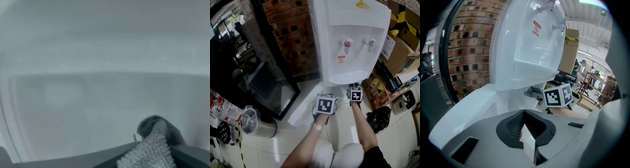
distance the cabinet at column 115, row 105 to the spot at pixel column 191, row 22 ... 0.256 m
depth to the spot at pixel column 191, row 22 ... 0.169 m
sensor-to-cabinet at column 115, row 105 distance ... 0.256 m
which nearer the spot at pixel column 166, row 57 vs the spot at pixel column 113, row 40 ... the spot at pixel column 166, row 57
the spot at pixel column 86, row 97 observed depth ... 0.286 m
